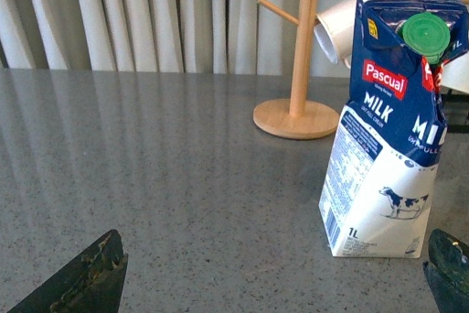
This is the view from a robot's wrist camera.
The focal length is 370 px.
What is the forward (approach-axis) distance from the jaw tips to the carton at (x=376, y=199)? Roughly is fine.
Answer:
0.13 m
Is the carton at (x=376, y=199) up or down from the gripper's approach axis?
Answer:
Down
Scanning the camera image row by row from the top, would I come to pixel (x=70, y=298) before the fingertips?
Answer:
No
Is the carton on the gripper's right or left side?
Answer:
Right
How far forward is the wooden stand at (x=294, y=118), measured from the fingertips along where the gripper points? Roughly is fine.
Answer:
0.40 m
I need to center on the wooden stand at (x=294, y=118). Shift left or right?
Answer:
Right
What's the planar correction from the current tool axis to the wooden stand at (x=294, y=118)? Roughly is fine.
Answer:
0.07 m to the right; 0.14 m down
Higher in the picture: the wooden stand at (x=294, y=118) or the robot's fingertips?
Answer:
The wooden stand at (x=294, y=118)
